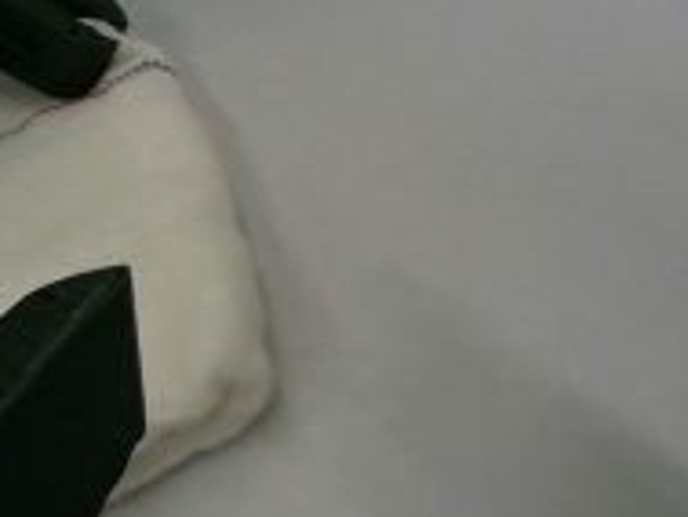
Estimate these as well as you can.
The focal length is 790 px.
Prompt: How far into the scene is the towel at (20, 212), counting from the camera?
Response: Estimated at 188 millimetres.

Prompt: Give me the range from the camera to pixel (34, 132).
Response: That's 207 millimetres.

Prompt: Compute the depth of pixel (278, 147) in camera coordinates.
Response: Roughly 205 millimetres from the viewpoint.

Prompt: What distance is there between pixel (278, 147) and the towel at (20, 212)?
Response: It's about 64 millimetres.

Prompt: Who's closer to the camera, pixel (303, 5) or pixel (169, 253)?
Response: Pretty sure it's pixel (169, 253).

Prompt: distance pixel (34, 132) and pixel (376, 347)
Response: 109 millimetres or so.

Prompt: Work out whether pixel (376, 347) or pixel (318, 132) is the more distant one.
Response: Pixel (318, 132) sits farther back.

